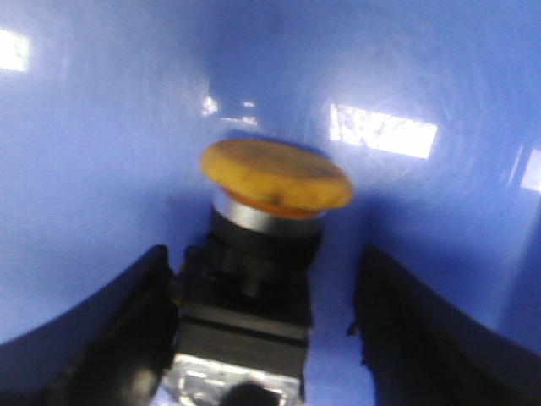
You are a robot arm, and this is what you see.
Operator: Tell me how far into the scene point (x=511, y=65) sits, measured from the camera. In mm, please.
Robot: 109 mm
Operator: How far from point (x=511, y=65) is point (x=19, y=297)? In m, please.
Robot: 0.158 m
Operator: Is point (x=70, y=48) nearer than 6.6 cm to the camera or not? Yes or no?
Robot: no
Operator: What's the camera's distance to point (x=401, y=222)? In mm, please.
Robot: 122 mm
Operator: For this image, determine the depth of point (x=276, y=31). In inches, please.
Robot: 4.3 in
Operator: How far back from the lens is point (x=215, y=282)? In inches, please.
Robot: 4.1 in
